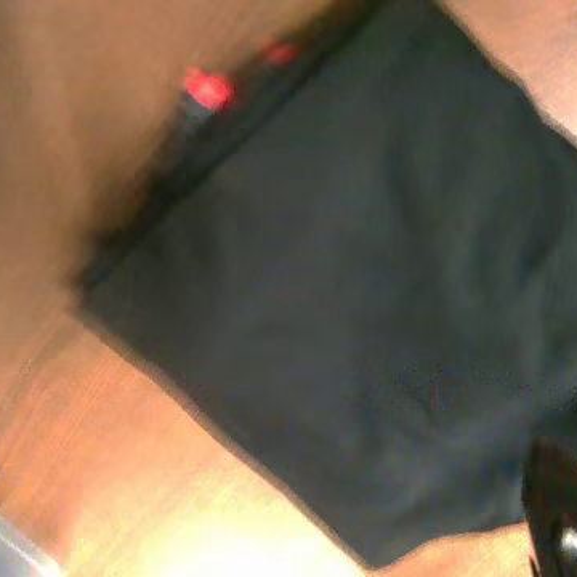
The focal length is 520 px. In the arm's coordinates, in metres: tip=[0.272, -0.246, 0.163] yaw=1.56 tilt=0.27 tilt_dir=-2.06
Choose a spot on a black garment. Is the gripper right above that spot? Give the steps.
Black garment: pixel (388, 279)
Going straight down, the gripper lands at: (319, 259)
Gap right in the image ~ 0.032 m
Gap up in the image ~ -0.009 m
Image right, in the arm's axes = (cos(yaw), sin(yaw)) = (cos(1.56), sin(1.56)) = (0.011, 1.000)
Image up, in the arm's axes = (-sin(yaw), cos(yaw)) = (-1.000, 0.011)
Move = gap right * image right + gap up * image up = 0.032 * (0.011, 1.000) + (-0.009) * (-1.000, 0.011) = (0.009, 0.032) m
Goal = tip + move = (0.272, -0.246) + (0.009, 0.032) = (0.281, -0.214) m
Length of the move = sqrt(0.009**2 + 0.032**2) = 0.033 m
Lined up (within 0.02 m)? 0.033 >= 0.02, so no
